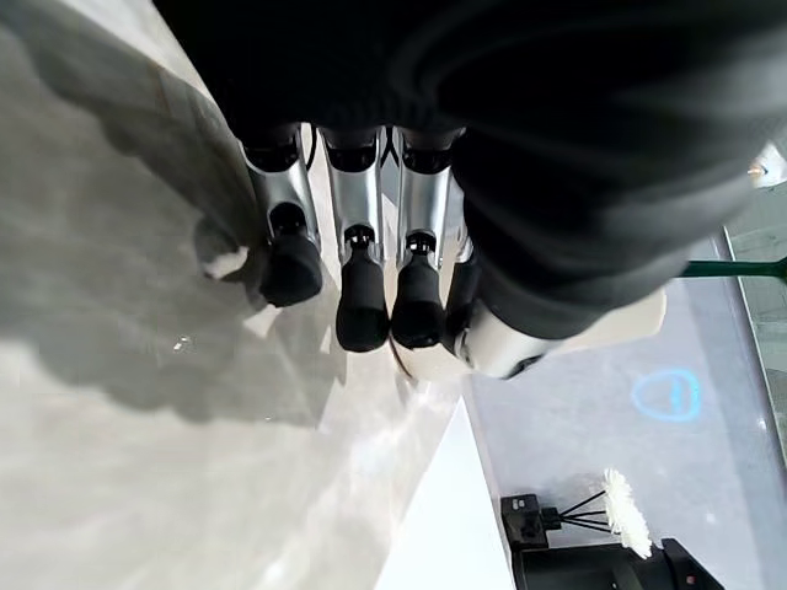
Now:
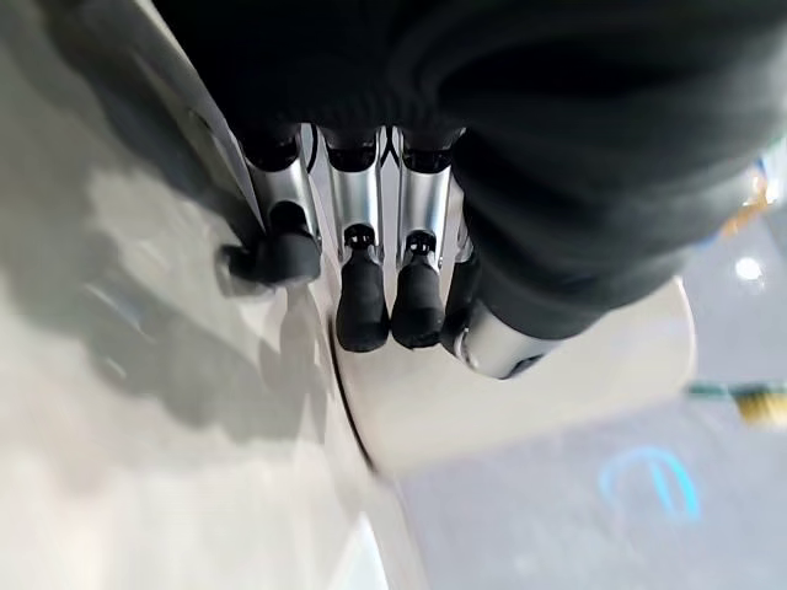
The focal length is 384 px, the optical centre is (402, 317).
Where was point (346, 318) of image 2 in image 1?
on the gripper
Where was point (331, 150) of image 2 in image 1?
on the gripper
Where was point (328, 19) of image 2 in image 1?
on the gripper
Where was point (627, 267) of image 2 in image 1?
on the gripper
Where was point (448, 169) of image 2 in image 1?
on the gripper
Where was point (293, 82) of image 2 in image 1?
on the gripper
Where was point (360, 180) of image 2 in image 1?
on the gripper
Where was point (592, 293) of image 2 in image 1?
on the gripper
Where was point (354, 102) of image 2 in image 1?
on the gripper
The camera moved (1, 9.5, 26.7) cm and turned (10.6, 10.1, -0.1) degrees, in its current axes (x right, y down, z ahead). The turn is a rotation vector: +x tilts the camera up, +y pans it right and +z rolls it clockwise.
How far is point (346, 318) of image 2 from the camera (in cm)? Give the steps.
Same point in image 1: it moves with the camera, so can't triangulate
Depth ≈ 12.9 cm
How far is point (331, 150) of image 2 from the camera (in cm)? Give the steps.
Same point in image 1: it moves with the camera, so can't triangulate
Depth ≈ 10.8 cm
